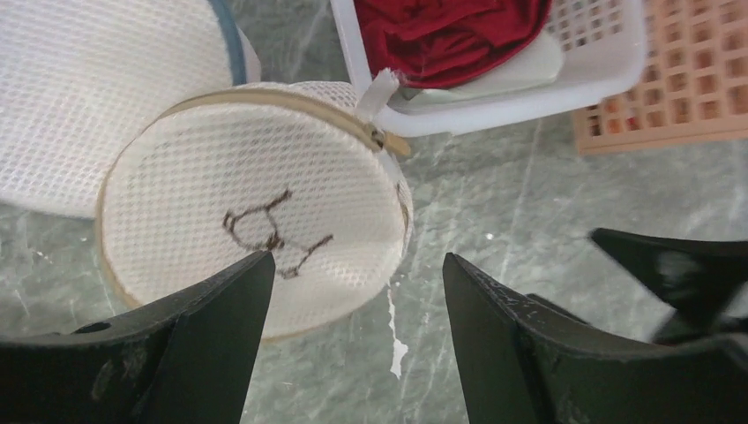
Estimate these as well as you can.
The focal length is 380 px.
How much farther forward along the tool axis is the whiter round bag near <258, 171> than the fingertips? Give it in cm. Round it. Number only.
5
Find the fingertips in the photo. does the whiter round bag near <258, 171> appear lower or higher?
higher
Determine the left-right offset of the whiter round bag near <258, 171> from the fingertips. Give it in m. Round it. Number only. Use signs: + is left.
0.05
